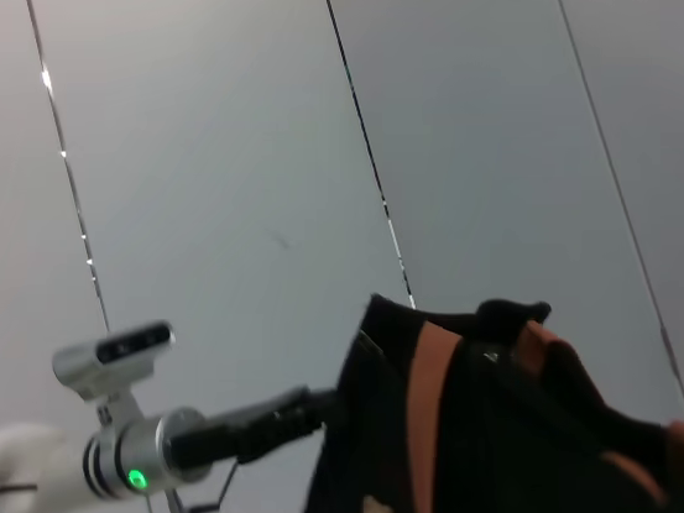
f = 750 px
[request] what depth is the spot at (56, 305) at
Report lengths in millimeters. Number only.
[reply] 857
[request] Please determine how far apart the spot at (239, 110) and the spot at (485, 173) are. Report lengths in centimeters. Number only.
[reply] 33.8
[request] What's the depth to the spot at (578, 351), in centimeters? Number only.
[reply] 77.2
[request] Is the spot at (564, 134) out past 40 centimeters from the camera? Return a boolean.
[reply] True
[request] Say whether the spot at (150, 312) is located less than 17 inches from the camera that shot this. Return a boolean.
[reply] False
